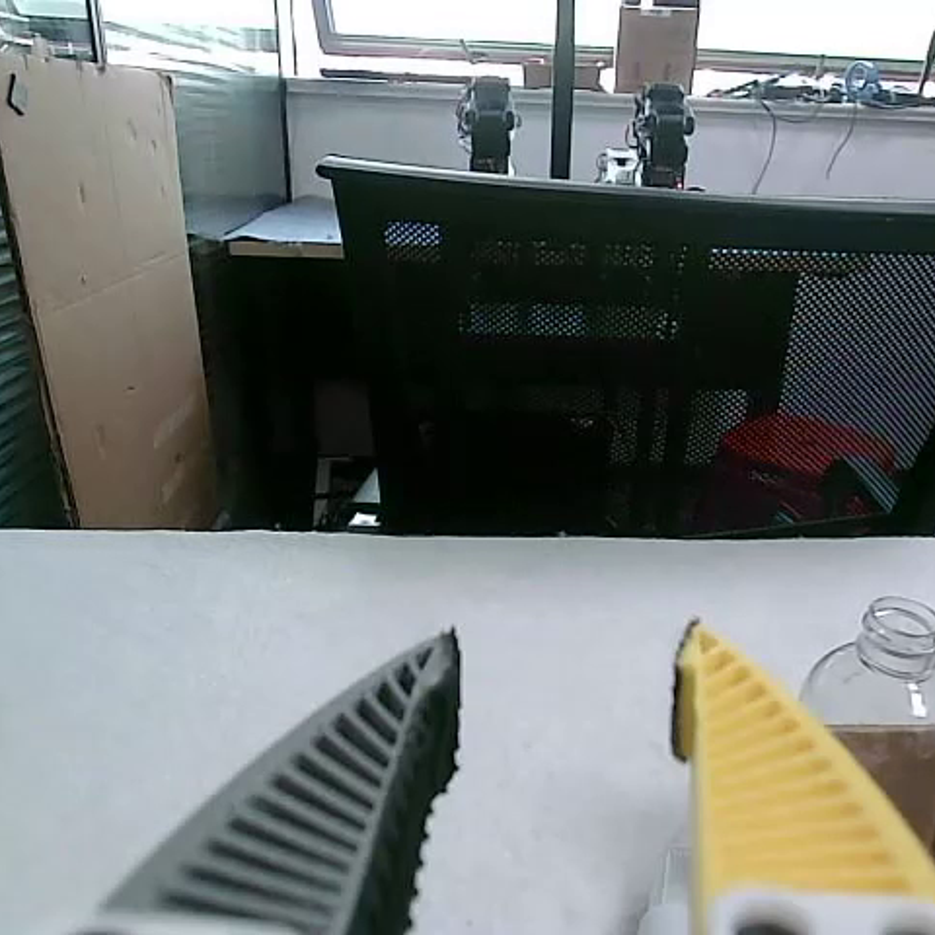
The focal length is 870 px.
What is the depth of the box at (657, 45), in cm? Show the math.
Physical size ≈ 17.2 cm
Opposite edges: (616, 45), (694, 45)
Size in the image = 694 - 616 = 78 px
Depth = focal length · physical size / size in the image = 870 · 17.2 / 78 = 191.8 cm
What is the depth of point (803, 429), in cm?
62.6
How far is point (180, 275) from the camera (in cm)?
128.2
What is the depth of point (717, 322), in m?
0.555
